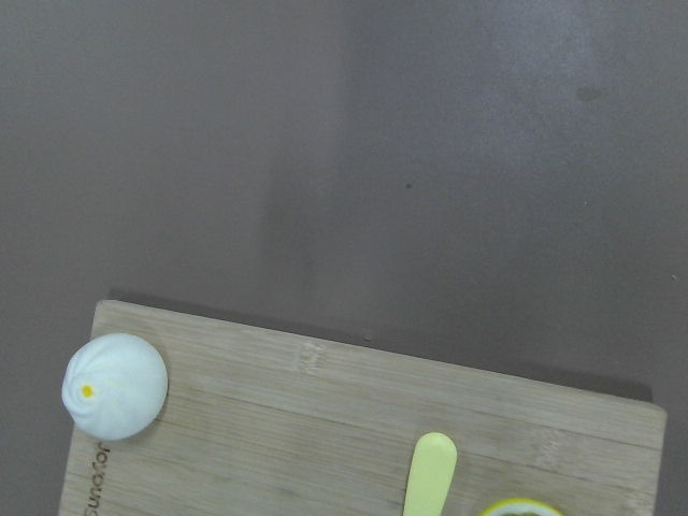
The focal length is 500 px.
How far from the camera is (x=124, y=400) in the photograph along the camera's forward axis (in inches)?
10.75

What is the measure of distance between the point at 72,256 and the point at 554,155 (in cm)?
31.6

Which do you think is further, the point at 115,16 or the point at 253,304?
the point at 115,16

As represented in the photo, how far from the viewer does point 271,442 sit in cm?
28.5

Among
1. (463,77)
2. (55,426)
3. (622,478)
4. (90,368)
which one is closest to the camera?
(622,478)

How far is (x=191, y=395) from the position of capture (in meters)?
0.297

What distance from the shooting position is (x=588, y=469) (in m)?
0.253

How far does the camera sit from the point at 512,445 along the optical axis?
0.261 meters

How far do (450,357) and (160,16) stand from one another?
296 mm

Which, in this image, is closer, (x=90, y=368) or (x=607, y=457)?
(x=607, y=457)

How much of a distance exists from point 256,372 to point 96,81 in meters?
0.233

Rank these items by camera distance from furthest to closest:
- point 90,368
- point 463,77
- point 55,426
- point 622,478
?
1. point 55,426
2. point 463,77
3. point 90,368
4. point 622,478

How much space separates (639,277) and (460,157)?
0.119 metres

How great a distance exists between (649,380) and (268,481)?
0.218 meters

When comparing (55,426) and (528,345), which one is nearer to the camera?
(528,345)

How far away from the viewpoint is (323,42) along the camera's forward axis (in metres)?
0.317

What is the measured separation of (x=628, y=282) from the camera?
10.76 inches

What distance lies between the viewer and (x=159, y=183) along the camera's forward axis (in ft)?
1.088

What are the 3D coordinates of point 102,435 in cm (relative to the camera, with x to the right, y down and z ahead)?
(-13.5, 10.0, 27.7)

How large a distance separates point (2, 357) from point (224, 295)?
169 mm

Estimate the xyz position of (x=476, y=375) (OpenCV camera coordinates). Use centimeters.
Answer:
(7.1, 6.4, 26.8)

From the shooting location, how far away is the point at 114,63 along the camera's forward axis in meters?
0.345

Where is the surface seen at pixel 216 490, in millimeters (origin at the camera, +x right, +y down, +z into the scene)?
(-75, 136, 289)
